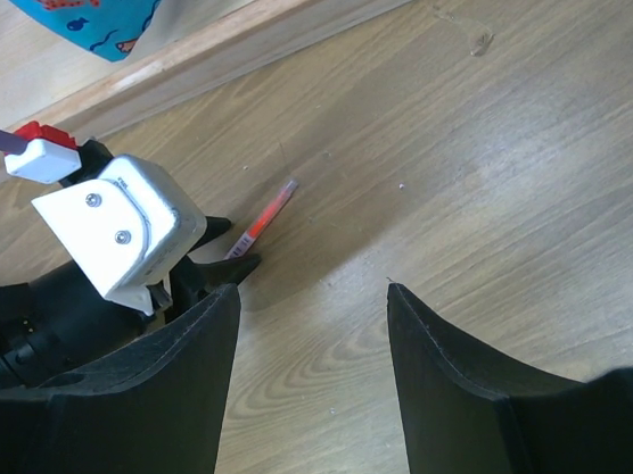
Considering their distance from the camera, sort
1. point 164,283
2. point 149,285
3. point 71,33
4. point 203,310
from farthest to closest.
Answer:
1. point 71,33
2. point 164,283
3. point 149,285
4. point 203,310

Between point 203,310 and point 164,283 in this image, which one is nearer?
point 203,310

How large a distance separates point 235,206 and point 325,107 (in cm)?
10.4

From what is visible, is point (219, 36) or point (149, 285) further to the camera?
point (219, 36)

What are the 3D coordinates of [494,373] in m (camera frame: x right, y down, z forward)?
(0.030, 0.023, 0.075)

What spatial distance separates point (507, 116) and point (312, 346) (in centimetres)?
20.6

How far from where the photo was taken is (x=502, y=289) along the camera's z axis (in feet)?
0.91

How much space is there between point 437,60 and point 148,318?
237 millimetres

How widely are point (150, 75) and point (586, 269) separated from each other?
1.035 feet

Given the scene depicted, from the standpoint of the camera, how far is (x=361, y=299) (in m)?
0.32

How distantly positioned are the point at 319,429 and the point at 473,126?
239 millimetres

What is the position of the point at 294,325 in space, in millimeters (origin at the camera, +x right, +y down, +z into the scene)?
(-16, 66, 336)

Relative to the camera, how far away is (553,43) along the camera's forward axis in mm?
264

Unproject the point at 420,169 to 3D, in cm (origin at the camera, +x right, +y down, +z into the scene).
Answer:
(7.0, -4.5, 29.7)

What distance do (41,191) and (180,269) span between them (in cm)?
29.6

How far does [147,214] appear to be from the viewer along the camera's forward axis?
17.2 centimetres

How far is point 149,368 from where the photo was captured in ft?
0.27

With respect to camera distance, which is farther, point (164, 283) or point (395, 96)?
point (395, 96)

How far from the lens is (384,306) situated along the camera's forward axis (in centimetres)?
30.9

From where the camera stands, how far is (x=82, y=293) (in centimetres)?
22.4

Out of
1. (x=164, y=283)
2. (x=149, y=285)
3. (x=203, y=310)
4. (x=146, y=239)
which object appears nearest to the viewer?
(x=203, y=310)

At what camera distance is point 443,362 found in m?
0.08

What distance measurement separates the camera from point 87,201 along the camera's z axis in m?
0.17
